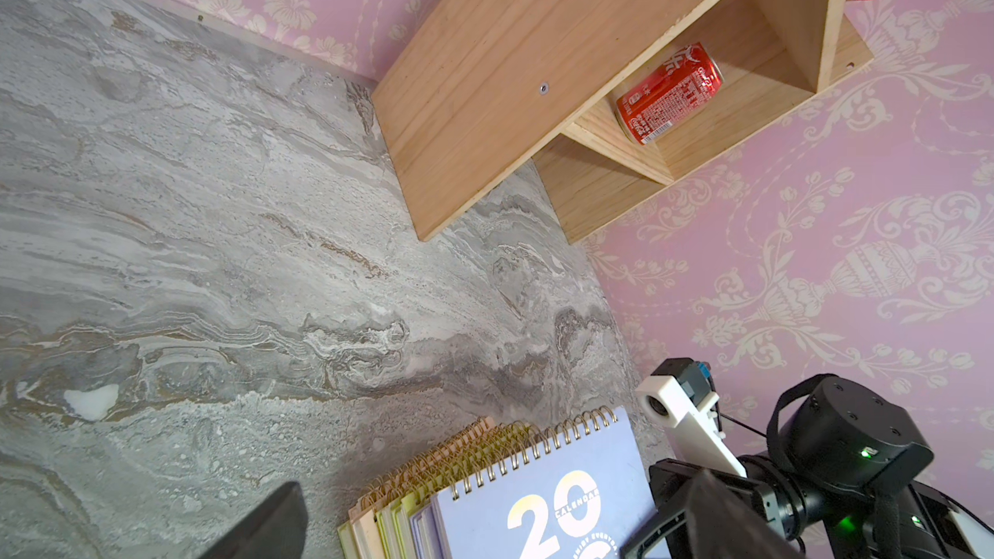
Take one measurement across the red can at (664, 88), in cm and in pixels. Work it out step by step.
True span ≈ 6.2 cm
Edge pixels: (652, 73), (685, 115)
Span in the image = √((685 − 652)² + (115 − 73)²) = 53 px
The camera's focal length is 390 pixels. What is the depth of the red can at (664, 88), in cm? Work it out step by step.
Distance = focal length × true span / span in the image = 390 × 6.2 / 53 = 45.6 cm
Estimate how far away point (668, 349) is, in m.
0.802
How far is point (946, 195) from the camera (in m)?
0.562
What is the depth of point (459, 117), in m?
0.412
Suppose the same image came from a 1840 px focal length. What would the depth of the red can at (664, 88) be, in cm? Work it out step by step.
Distance = focal length × true span / span in the image = 1840 × 6.2 / 53 = 215.2 cm
